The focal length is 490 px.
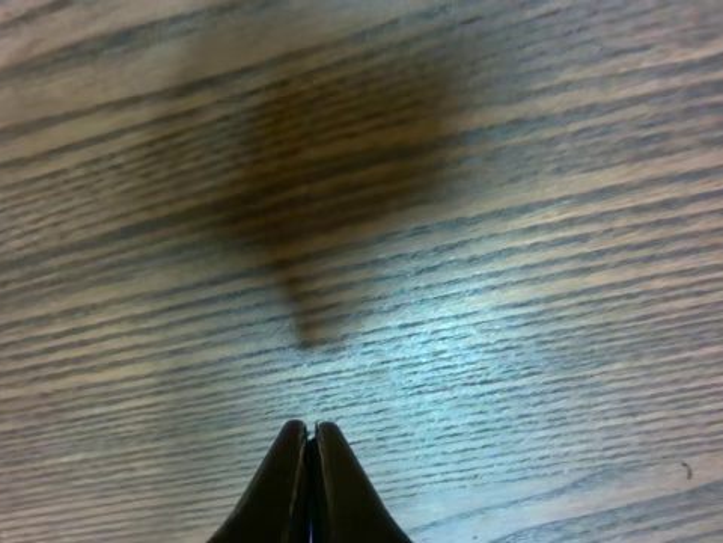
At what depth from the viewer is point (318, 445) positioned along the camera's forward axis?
82 mm

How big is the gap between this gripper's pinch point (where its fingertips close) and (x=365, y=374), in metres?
0.025

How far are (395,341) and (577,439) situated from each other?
0.052 meters

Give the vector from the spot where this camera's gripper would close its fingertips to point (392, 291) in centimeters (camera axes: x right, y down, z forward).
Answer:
(1.7, -3.0, 1.1)

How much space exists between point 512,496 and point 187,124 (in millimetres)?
119

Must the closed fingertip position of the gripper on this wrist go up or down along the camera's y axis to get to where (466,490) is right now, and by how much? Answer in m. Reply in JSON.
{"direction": "down", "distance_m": 0.022}

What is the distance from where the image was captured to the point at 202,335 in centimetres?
10.8

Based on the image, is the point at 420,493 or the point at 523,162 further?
the point at 420,493

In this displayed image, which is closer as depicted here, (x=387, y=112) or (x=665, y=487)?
(x=387, y=112)

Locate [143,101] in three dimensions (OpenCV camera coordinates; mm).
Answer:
(-41, -32, 87)

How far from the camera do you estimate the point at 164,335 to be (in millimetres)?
108

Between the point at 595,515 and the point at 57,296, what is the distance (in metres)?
0.144

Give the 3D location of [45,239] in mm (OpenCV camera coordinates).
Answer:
(-67, -7, 97)

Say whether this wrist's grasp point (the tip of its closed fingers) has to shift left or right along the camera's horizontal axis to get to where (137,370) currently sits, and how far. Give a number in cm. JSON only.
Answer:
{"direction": "left", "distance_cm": 4.3}

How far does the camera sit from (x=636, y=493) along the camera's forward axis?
131 millimetres

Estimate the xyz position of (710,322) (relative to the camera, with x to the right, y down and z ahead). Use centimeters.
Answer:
(7.3, 1.1, 11.1)

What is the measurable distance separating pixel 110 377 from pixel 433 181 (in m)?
0.087

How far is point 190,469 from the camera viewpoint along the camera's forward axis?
12.5cm

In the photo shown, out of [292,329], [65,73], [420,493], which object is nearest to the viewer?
[65,73]

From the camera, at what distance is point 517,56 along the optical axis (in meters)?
0.087

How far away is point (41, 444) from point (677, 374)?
6.13 inches

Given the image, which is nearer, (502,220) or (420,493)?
(502,220)

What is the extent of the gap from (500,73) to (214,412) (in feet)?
0.316

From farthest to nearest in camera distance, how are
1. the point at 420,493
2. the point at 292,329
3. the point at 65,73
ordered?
the point at 420,493 → the point at 292,329 → the point at 65,73

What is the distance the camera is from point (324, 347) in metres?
0.110

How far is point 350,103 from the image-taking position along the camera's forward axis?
0.293 ft

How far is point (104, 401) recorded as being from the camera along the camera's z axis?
115mm
